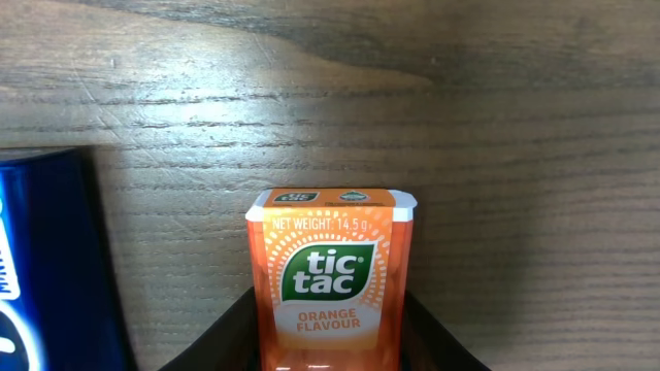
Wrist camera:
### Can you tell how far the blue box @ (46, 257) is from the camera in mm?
It's 75 mm away.

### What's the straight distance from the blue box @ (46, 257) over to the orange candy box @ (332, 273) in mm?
They're about 65 mm apart.

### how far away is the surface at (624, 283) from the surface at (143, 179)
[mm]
Roughly 140 mm.

